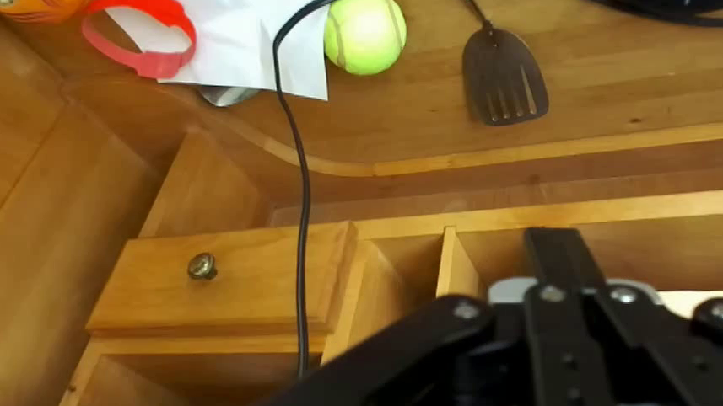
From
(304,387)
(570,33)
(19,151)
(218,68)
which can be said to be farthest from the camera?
(19,151)

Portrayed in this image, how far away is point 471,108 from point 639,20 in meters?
0.163

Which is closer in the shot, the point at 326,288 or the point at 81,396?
the point at 326,288

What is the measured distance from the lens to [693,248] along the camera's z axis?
0.391 m

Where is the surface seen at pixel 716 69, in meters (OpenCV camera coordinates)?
(0.279, -0.106, 0.459)

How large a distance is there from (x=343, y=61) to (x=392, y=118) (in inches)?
5.35

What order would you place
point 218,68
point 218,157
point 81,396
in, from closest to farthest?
point 81,396 < point 218,68 < point 218,157

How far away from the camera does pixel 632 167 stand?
548 mm

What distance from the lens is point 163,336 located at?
1.593 ft

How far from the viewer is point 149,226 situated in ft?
1.900

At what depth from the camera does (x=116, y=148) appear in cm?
67.7

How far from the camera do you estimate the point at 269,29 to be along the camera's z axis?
50.7cm

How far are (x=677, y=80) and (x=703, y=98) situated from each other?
0.032 m

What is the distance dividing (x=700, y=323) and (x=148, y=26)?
51.9cm

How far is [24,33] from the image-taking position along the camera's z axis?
589mm

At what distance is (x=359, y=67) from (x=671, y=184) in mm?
306

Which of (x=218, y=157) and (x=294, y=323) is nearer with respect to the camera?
(x=294, y=323)

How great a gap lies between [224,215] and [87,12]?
0.736 feet

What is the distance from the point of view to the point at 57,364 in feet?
1.953

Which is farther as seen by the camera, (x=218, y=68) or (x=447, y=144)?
(x=447, y=144)

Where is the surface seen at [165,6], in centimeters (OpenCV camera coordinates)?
(-15.3, -15.6, 51.3)

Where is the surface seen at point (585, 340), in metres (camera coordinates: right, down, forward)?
(0.038, 0.023, 0.101)

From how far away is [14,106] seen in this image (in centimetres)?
59.0
